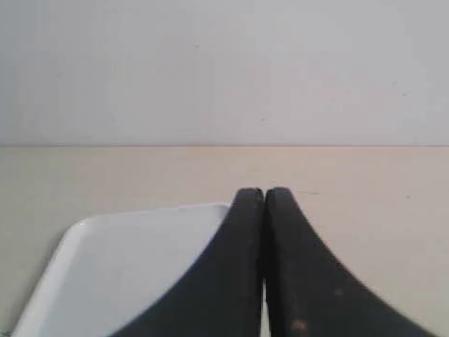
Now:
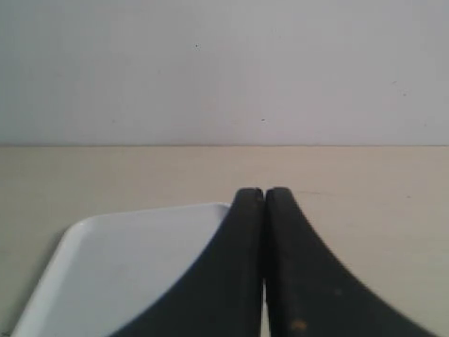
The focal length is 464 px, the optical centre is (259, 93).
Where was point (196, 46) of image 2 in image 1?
[196, 47]
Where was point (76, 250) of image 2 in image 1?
[77, 250]
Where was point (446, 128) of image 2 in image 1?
[446, 128]
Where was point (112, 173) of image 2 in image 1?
[113, 173]
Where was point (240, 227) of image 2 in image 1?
on the gripper
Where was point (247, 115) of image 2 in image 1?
[247, 115]
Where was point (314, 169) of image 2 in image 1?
[314, 169]
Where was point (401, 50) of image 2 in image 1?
[401, 50]
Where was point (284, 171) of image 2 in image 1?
[284, 171]
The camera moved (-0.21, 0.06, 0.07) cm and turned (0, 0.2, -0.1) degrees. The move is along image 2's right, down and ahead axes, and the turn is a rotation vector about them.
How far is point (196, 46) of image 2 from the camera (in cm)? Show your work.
Same point in image 1: (196, 47)
Lens distortion: small
Corrected for the turn = (196, 47) rotated by (0, -0.2, 0.1) degrees = (194, 47)
Shift in x = 194 - 196 = -2 px, too small to triangulate
Depth ~ 69.1 cm
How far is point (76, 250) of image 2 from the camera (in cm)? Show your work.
Same point in image 1: (77, 250)
Lens distortion: small
Corrected for the turn = (77, 250) rotated by (0, -0.2, 0.1) degrees = (75, 250)
Shift in x = 75 - 76 = -1 px, too small to triangulate
Depth ~ 50.9 cm
